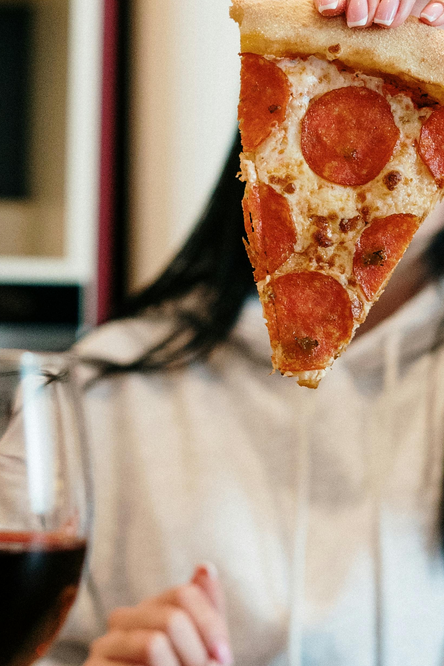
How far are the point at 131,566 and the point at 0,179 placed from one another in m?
1.04

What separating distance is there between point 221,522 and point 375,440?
163 millimetres

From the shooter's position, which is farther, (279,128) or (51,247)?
(51,247)

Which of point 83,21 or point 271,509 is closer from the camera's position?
point 271,509

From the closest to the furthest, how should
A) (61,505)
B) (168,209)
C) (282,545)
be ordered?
(61,505) → (282,545) → (168,209)

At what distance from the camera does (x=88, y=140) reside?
6.42 feet

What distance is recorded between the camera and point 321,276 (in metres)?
0.79

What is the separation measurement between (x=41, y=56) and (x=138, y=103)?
333 millimetres

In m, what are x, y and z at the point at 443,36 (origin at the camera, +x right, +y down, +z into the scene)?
(0.12, -0.16, 0.79)

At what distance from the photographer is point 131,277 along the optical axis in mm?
2052

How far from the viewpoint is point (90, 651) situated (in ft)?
4.38

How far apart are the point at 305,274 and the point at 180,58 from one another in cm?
113

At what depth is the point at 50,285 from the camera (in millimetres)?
1956

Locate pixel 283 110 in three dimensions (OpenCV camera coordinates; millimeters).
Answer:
(32, -115, 779)

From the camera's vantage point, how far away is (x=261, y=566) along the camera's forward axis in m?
1.40

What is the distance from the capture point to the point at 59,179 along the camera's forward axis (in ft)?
6.75

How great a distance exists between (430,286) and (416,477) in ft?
0.61

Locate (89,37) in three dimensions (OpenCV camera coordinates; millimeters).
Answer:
(-174, -386, 1961)

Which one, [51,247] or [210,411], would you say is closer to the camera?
[210,411]

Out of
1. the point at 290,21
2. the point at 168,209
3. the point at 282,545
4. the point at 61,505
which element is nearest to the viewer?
the point at 61,505

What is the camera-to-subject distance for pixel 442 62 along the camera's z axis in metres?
0.77

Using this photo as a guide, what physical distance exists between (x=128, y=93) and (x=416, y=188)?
1320 millimetres

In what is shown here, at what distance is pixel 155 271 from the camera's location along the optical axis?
1927 millimetres
